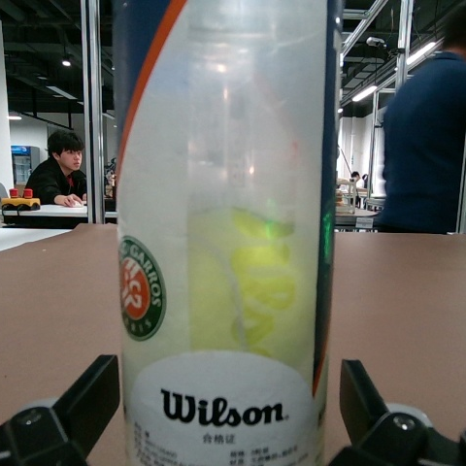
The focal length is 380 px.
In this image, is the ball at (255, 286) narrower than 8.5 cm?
Yes

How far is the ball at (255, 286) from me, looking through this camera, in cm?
10.0 cm

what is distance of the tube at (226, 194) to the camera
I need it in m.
0.096 m

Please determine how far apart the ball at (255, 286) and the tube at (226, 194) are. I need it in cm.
2.5 cm

